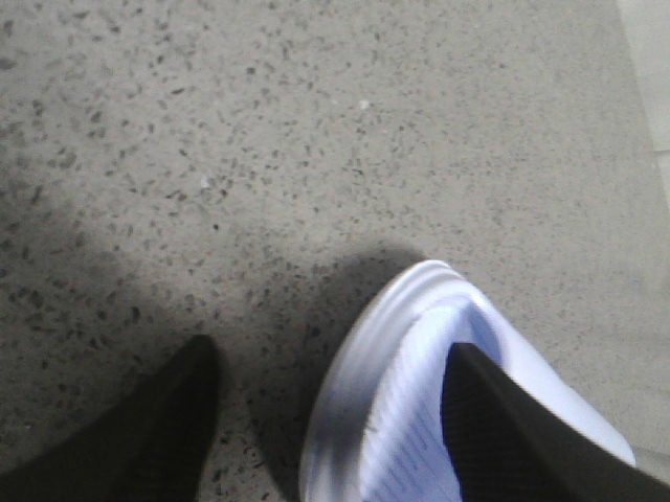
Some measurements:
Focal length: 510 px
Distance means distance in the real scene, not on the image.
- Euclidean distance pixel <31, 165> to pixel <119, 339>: 4.0 cm
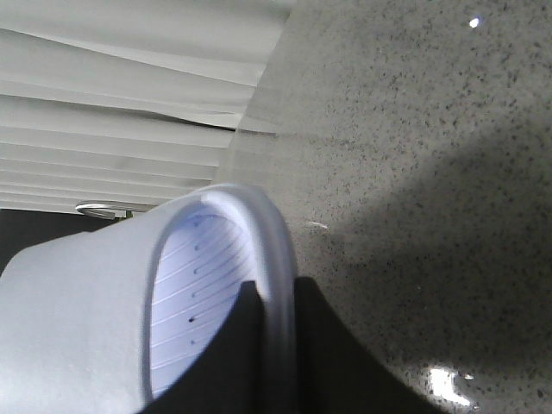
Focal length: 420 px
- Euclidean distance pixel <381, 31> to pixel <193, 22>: 39.3 cm
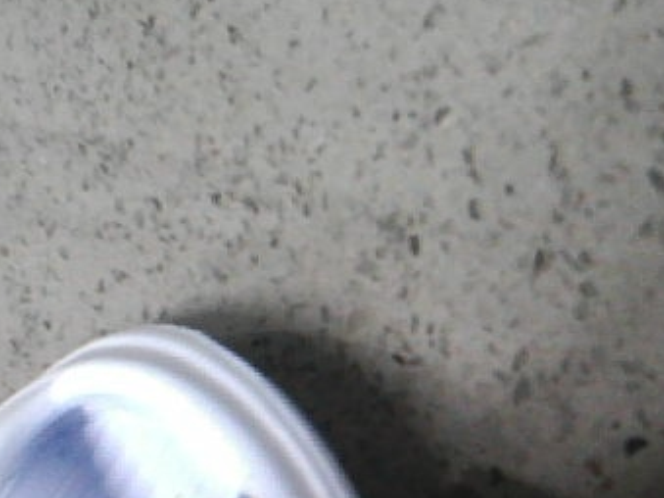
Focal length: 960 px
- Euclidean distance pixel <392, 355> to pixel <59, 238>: 8.4 cm
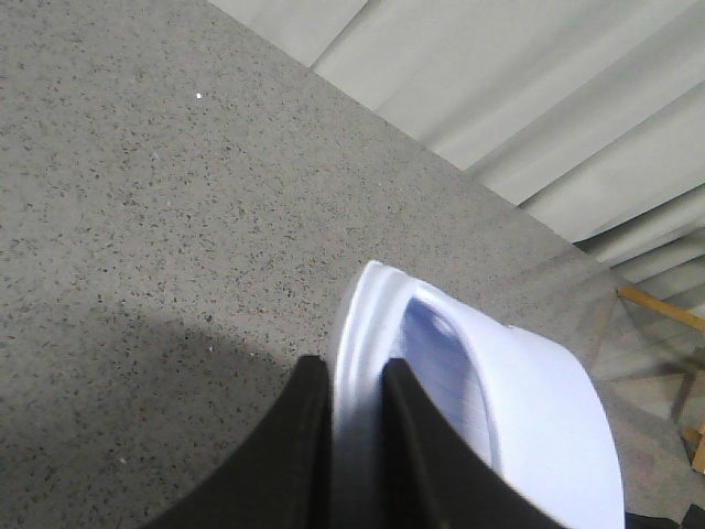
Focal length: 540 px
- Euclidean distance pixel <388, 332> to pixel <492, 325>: 4.8 cm
